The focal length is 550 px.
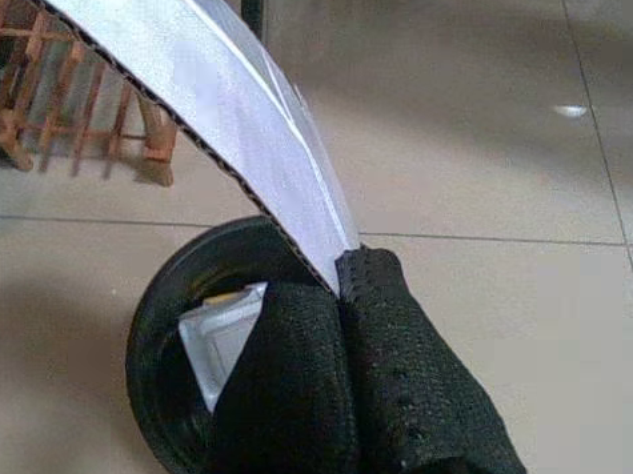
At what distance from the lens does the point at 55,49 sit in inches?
29.83

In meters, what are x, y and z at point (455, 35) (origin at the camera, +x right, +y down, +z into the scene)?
(0.229, -0.336, 0.912)

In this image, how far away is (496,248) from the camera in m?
0.799

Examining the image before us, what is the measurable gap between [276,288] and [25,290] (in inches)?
27.25

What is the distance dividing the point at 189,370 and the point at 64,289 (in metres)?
0.253

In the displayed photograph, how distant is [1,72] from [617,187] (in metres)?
0.902

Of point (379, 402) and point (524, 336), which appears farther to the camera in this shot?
point (524, 336)

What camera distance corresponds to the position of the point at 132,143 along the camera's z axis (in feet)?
2.438

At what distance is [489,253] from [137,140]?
1.696 feet

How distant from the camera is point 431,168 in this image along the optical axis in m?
0.832

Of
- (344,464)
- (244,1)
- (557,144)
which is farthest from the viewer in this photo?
(557,144)

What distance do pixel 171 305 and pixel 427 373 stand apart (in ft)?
1.497

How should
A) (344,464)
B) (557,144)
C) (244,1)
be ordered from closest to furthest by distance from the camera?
(344,464)
(244,1)
(557,144)

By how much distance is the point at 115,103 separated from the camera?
2.460 ft

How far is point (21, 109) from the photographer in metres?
0.671

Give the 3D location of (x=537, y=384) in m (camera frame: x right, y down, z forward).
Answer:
(0.287, 0.192, 0.726)

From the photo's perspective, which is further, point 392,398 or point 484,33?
point 484,33

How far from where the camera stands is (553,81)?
91.6cm

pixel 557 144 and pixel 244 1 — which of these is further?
pixel 557 144

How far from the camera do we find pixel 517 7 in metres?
0.948

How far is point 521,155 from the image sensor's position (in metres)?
0.862

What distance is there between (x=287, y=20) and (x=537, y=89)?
1.390ft

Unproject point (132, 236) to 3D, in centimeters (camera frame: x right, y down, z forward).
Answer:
(-24.1, -0.1, 70.2)
